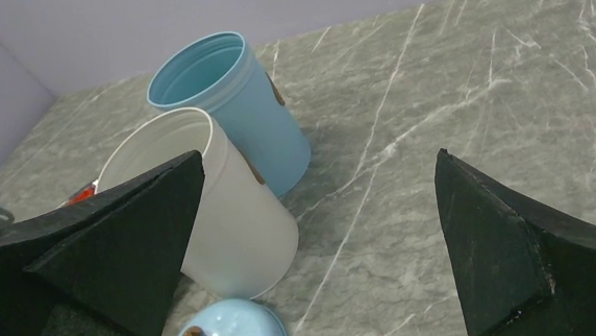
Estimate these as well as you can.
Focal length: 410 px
Where is the blue cup located at (245, 111) left-right relative to the gripper fingers, and how far? Answer in a sentence.
=> The lateral move that lines the hand up with the blue cup located at (245, 111) is 7.7 cm to the left.
need to line the fingers up with the blue lid, which way, left or right? Tell me briefly.
=> The blue lid is positioned to the gripper's left.
In the direction the gripper is pointing, how far off is the blue cup located at (245, 111)? Answer in a sentence.
=> The remaining forward travel before the fingers are even with the blue cup located at (245, 111) is 16.6 cm.
Which way should the end effector shift to line up with the white container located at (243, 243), left or right? Answer in a sentence.
=> To bring the tool in line with the white container, nudge it left.
How far is the white container in front of your fingers, counting only the gripper's forward direction? Answer in a sentence.
=> Along where the gripper points, the separation between its tips and the white container is 5.0 cm.
